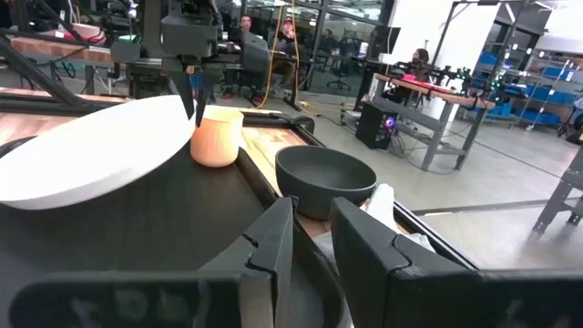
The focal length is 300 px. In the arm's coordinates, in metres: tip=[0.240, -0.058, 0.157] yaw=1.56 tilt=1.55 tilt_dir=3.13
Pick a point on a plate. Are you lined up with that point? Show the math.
Plate: at (91, 156)
Where the gripper would land if lowered straight down: below the picture
Gap right in the picture ≈ -0.277 m
Gap up in the picture ≈ 0.300 m
Picture right, in the arm's axes = (cos(yaw), sin(yaw)) = (cos(1.56), sin(1.56)) = (0.011, 1.000)
Picture up, in the arm's axes = (-sin(yaw), cos(yaw)) = (-1.000, 0.011)
Move = gap right × picture right + gap up × picture up = -0.277 × (0.011, 1.000) + 0.300 × (-1.000, 0.011) = (-0.303, -0.274) m
Goal = tip + move = (0.240, -0.058) + (-0.303, -0.274) = (-0.063, -0.332) m
Length of the move = √((-0.303)² + (-0.274)²) = 0.409 m
Lined up (within 0.02 m)? 0.409 ≥ 0.02, so no
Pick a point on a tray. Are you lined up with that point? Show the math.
Tray: at (182, 219)
Where the gripper would land if lowered straight down: below the picture
Gap right in the picture ≈ -0.123 m
Gap up in the picture ≈ 0.231 m
Picture right, in the arm's axes = (cos(yaw), sin(yaw)) = (cos(1.56), sin(1.56)) = (0.011, 1.000)
Picture up, in the arm's axes = (-sin(yaw), cos(yaw)) = (-1.000, 0.011)
Move = gap right × picture right + gap up × picture up = -0.123 × (0.011, 1.000) + 0.231 × (-1.000, 0.011) = (-0.232, -0.120) m
Goal = tip + move = (0.240, -0.058) + (-0.232, -0.120) = (0.008, -0.178) m
Length of the move = √((-0.232)² + (-0.120)²) = 0.261 m
Lined up (within 0.02 m)? 0.261 ≥ 0.02, so no
